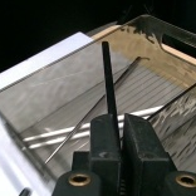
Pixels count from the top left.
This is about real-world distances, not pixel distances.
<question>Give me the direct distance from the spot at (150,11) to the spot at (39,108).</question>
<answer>About 1.19 m.</answer>
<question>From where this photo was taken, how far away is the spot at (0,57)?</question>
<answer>About 1.05 m.</answer>
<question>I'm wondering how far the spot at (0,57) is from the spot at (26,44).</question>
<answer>About 0.12 m.</answer>
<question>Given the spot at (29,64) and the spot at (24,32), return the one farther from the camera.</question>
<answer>The spot at (24,32).</answer>
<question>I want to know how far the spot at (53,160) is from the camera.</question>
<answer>About 0.33 m.</answer>
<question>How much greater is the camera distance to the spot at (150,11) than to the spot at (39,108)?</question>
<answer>About 1.05 m.</answer>
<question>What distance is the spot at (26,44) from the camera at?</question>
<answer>About 1.10 m.</answer>
